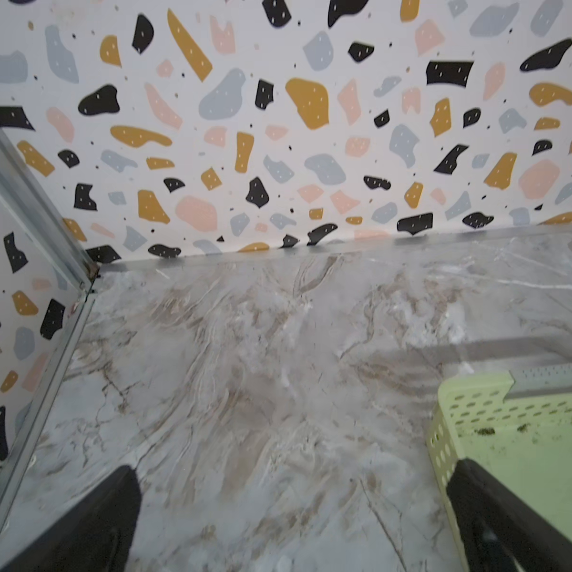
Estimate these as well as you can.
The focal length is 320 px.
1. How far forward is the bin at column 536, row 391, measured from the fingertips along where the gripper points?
Approximately 14.1 centimetres.
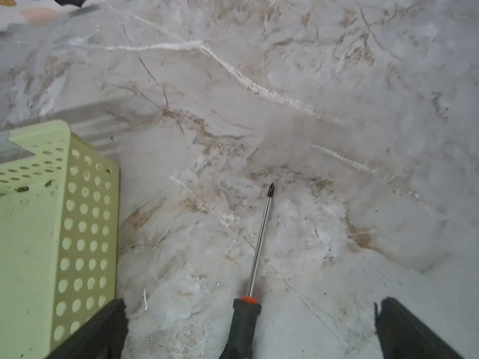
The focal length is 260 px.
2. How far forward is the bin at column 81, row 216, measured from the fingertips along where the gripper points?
Approximately 12.2 centimetres.
